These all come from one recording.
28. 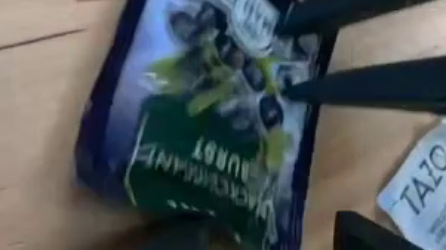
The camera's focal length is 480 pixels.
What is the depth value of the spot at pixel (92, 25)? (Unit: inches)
roughly 3.8 inches

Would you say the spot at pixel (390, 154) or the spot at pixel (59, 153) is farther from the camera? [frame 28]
the spot at pixel (390, 154)

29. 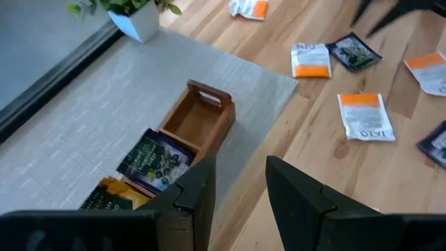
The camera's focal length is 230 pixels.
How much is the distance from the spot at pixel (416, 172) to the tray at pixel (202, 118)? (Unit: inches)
roughly 12.2 inches

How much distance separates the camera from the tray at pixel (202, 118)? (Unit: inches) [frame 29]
roughly 14.2 inches

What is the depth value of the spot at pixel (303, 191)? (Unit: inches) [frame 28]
roughly 4.9 inches

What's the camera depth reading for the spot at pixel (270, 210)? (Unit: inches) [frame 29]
roughly 11.7 inches

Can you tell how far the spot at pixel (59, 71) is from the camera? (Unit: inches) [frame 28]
roughly 3.6 inches

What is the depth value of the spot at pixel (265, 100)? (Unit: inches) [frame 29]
roughly 14.8 inches

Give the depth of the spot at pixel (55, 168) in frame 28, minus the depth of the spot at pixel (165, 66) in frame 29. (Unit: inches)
-13.4 inches

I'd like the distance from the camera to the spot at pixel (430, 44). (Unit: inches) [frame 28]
roughly 7.1 inches

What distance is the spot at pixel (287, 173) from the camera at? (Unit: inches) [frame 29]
roughly 3.4 inches

